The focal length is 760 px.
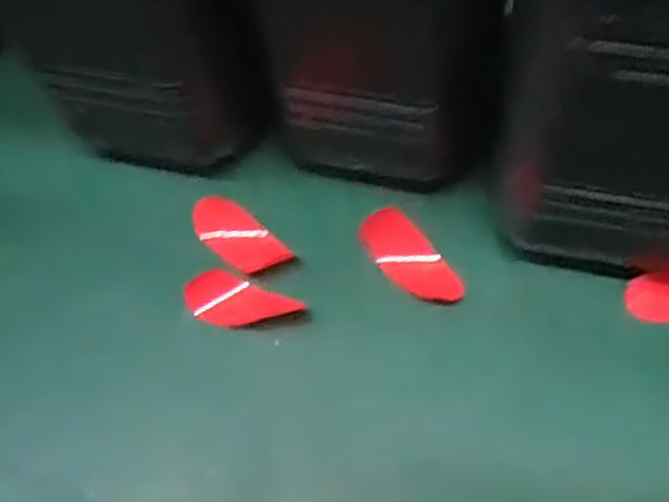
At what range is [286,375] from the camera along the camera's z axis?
24.5 cm

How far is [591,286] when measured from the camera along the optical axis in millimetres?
251

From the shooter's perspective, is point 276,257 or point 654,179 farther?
point 276,257

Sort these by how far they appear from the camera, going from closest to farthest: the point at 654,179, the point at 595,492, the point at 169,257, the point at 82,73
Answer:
the point at 654,179 → the point at 595,492 → the point at 82,73 → the point at 169,257

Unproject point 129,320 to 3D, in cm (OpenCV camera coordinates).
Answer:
(-6.9, 2.4, 26.4)

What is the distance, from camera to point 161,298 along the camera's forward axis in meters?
0.266

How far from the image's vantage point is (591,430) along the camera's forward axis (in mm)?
231

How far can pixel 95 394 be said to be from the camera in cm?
25.2

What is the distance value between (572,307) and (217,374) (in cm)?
11.8

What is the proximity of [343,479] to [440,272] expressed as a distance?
7.6cm

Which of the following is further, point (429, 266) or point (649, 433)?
point (429, 266)

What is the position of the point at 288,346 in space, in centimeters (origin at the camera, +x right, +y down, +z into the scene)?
(-1.5, 3.1, 25.1)

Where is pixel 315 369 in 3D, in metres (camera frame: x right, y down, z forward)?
(-0.006, 0.038, 0.245)

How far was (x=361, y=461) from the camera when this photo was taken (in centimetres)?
22.8

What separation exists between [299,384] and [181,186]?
0.297 feet

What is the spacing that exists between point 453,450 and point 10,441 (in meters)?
0.139

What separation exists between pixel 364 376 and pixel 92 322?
0.096m

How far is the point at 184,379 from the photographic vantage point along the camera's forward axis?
0.821 ft

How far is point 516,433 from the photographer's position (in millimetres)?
232

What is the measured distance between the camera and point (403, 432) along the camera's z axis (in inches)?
9.19

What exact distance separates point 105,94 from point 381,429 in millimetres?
138

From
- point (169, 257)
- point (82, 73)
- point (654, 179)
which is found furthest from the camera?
point (169, 257)

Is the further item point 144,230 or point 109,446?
point 144,230
